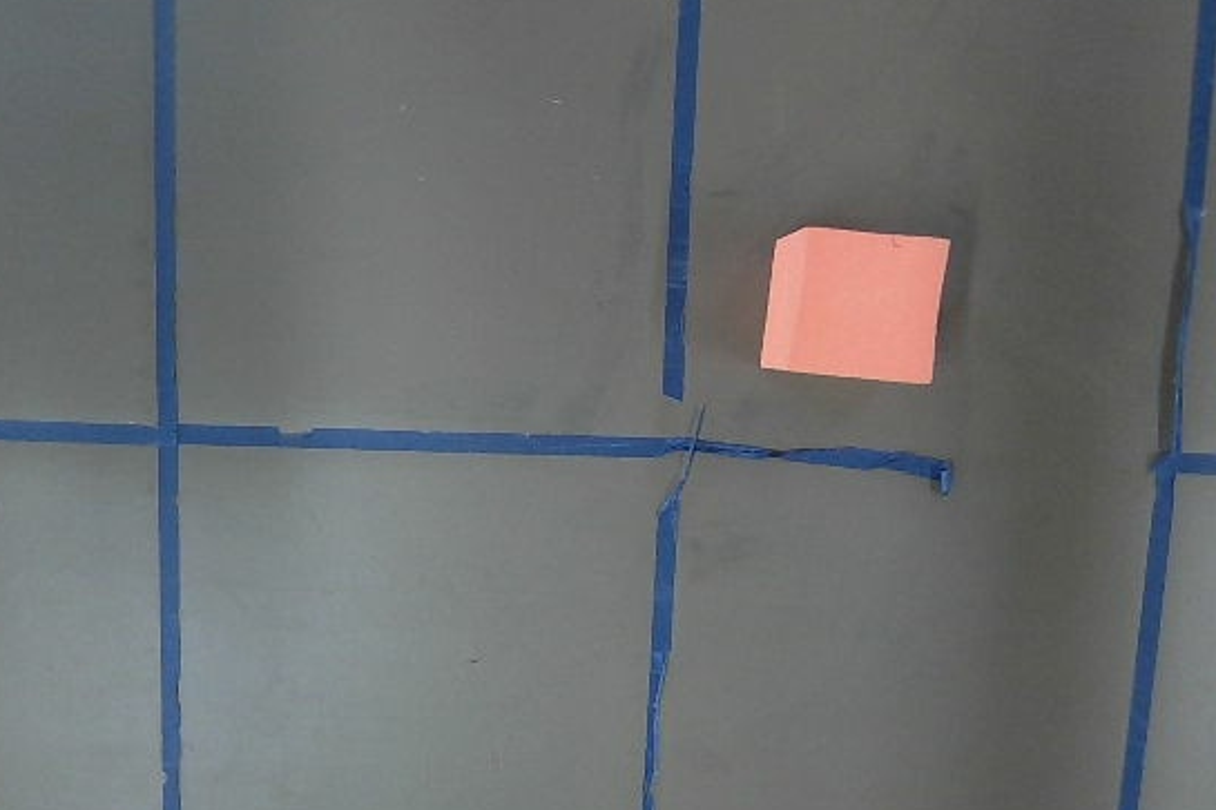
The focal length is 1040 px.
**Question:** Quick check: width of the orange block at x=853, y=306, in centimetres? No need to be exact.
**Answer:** 7 cm.

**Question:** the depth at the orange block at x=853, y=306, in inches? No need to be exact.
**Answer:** 17 in.

